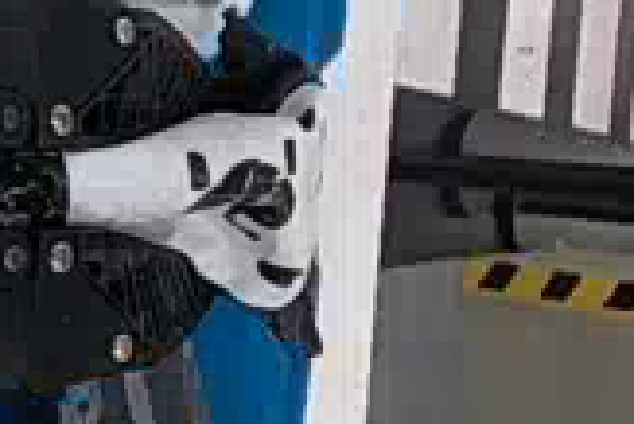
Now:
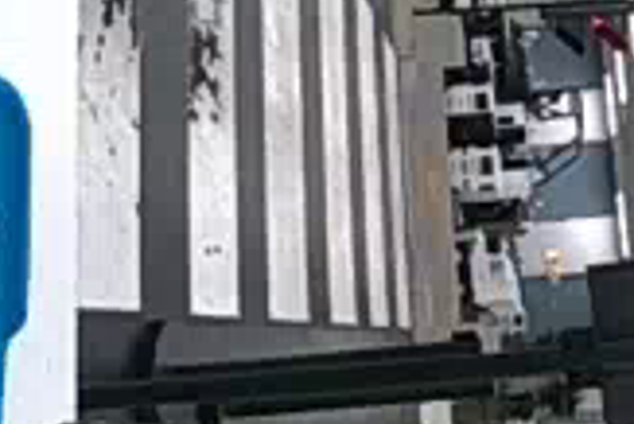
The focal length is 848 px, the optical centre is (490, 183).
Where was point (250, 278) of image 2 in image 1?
[558, 83]
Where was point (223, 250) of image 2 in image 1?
[535, 52]
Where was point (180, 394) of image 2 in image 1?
[482, 179]
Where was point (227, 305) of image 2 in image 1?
[533, 106]
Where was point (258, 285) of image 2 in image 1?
[564, 92]
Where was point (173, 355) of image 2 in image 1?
[478, 145]
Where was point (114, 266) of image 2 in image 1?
[433, 50]
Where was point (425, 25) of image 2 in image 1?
out of view
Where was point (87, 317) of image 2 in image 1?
[403, 94]
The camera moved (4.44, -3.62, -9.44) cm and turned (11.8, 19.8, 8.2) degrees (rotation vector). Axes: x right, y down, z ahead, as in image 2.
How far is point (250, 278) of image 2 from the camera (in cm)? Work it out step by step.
In image 1: (558, 83)
Lens distortion: small
Corrected for the turn = (558, 83) rotated by (-11.8, -19.8, -8.2) degrees = (257, 272)
Shift in x = 257 - 250 = 7 px, too small to triangulate
Estimated depth ≈ 318.5 cm
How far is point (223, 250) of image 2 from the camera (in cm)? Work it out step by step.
In image 1: (535, 52)
Lens distortion: small
Corrected for the turn = (535, 52) rotated by (-11.8, -19.8, -8.2) degrees = (228, 243)
Shift in y = 243 - 250 = -7 px, too small to triangulate
Estimated depth ≈ 294.4 cm
